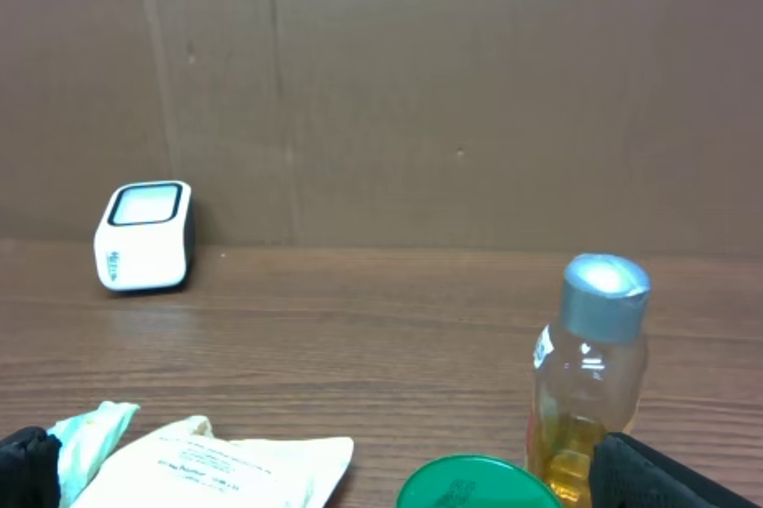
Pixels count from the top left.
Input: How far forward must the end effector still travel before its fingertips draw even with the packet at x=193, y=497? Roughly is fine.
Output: approximately 12 cm
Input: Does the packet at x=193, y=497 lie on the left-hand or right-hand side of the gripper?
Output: left
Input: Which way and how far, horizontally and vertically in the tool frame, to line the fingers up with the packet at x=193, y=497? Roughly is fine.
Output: left 7 cm, down 15 cm
